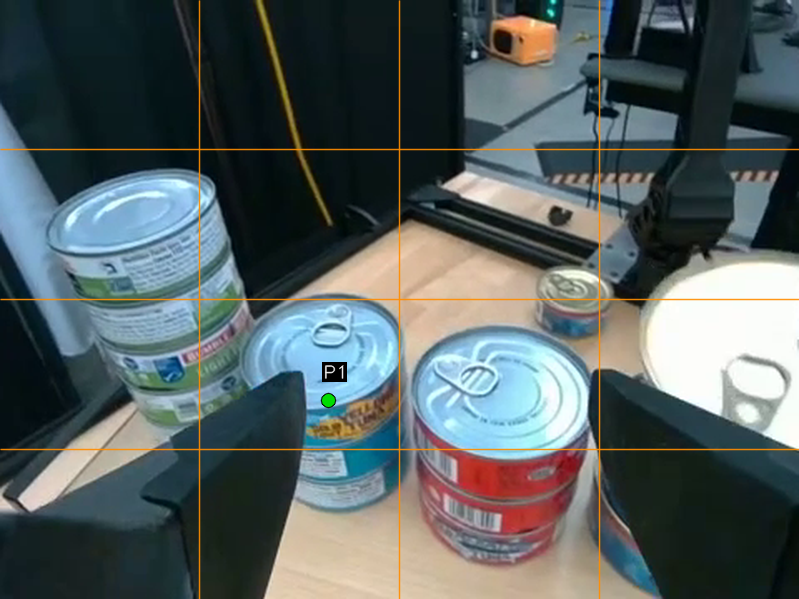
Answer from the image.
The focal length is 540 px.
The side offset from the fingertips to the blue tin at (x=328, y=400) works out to 4.0 cm left.
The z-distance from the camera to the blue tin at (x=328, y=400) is 25.9 cm.
